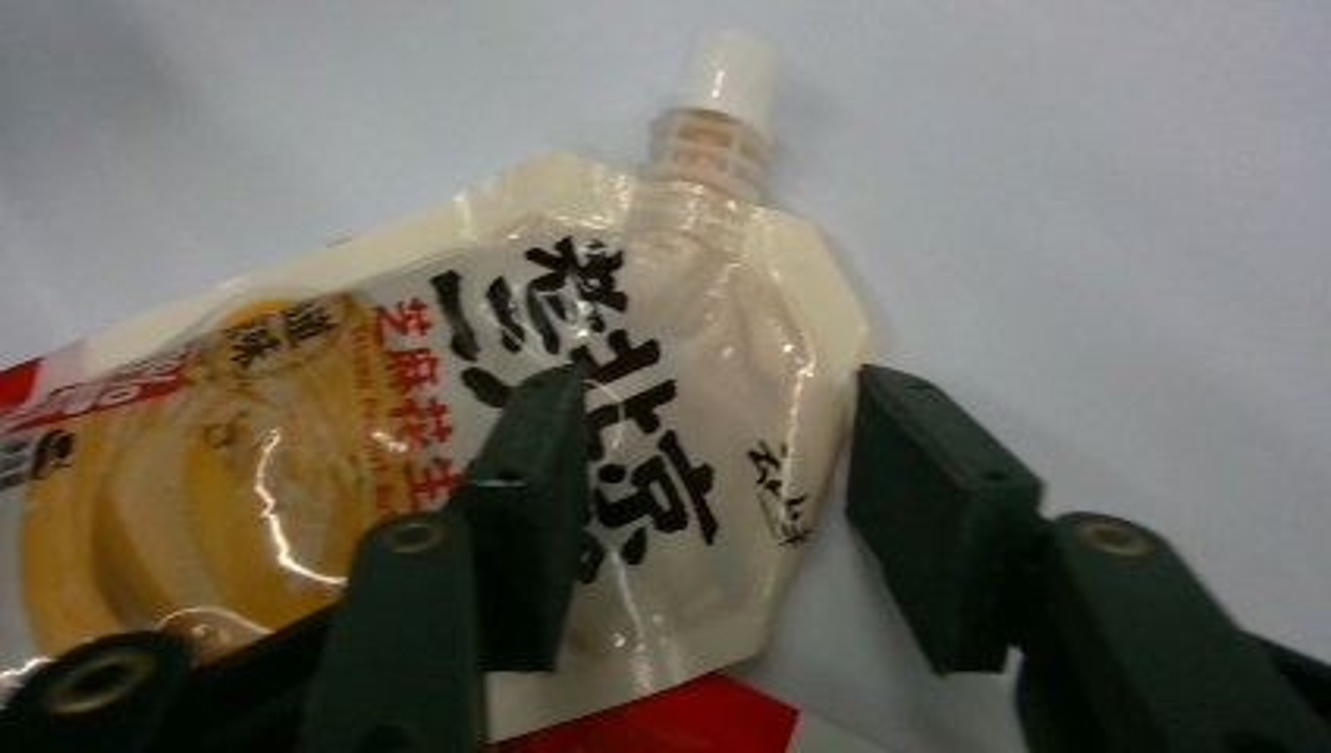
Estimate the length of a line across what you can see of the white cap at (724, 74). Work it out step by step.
True size ≈ 1.7 cm
Endpoints: (688, 62), (774, 92)
Apparent size = sqrt((774 - 688)^2 + (92 - 62)^2) = 91 px
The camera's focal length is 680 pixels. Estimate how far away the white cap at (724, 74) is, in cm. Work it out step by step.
Depth = focal length * true size / apparent size = 680 * 1.7 / 91 = 12.7 cm
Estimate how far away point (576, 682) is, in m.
0.086
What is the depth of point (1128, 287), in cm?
11.5
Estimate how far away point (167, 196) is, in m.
0.147
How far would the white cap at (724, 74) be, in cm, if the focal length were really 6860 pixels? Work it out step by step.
Depth = focal length * true size / apparent size = 6860 * 1.7 / 91 = 128.2 cm
